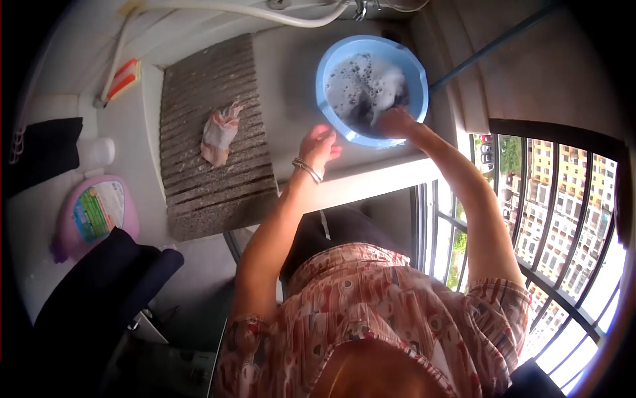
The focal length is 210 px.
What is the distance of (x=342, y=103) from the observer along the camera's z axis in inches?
18.21

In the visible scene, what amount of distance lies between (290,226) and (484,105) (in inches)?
19.86

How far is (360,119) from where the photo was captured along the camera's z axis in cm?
46.4

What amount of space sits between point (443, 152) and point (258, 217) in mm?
375

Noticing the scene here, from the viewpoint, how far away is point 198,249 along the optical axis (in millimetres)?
1309

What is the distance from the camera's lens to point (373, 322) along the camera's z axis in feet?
0.540

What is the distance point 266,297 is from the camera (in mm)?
258

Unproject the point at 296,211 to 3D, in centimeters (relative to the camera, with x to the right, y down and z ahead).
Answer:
(-3.7, 2.0, 33.3)

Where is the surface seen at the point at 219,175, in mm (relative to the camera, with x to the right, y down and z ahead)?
(-209, -49, 390)

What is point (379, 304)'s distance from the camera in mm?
203

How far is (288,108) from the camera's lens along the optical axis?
0.488m

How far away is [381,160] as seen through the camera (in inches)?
20.58

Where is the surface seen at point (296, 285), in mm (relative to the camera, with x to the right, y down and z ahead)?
(-47, 178, 392)

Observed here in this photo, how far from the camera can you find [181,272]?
1.299 meters
